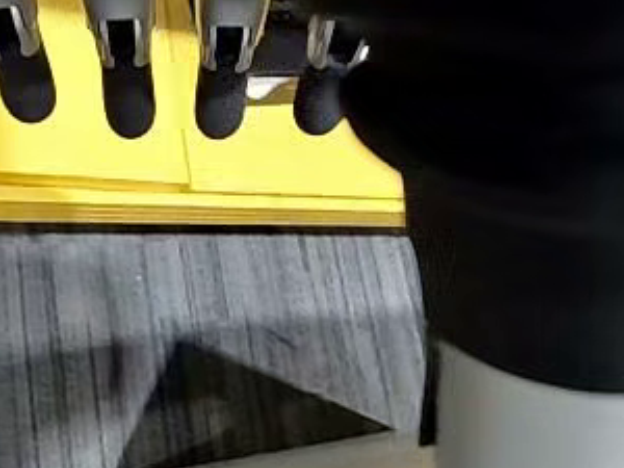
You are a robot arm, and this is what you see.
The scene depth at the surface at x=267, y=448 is 63.7cm.
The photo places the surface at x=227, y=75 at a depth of 15.0cm.
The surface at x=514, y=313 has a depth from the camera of 6.6cm.
